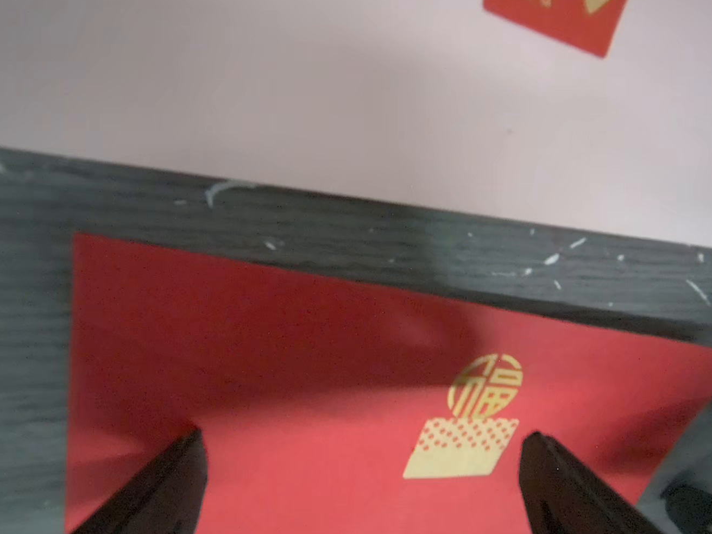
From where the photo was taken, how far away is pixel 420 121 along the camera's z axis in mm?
77

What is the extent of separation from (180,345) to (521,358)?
0.313 feet

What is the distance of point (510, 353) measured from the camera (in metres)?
0.111

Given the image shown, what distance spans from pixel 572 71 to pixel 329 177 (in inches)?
2.33

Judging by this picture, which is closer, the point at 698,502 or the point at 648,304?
the point at 648,304

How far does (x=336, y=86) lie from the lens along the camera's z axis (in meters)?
0.070

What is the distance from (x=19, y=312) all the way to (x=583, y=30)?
129mm

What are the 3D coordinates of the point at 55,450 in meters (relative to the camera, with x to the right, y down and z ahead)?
(-0.070, 0.039, 0.085)

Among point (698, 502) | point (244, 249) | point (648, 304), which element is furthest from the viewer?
point (698, 502)

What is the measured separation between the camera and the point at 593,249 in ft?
0.346

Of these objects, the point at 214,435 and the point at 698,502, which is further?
the point at 698,502

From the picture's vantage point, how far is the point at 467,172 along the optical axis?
85 millimetres

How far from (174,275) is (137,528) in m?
0.045

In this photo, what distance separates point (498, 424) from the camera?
0.122 meters

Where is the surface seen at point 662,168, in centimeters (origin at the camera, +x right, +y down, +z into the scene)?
(8.3, -2.5, 9.8)

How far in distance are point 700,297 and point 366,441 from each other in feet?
0.410

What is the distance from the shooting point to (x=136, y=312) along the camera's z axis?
0.251 feet

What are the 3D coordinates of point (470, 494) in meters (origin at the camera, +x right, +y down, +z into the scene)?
(0.041, 0.076, 0.134)

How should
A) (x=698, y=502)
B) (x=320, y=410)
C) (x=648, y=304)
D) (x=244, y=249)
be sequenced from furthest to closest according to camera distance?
(x=698, y=502), (x=648, y=304), (x=320, y=410), (x=244, y=249)

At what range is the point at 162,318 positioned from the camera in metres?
0.078

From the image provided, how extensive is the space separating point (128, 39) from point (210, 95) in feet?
0.047

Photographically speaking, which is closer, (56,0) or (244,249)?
(56,0)

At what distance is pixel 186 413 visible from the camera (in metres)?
0.090
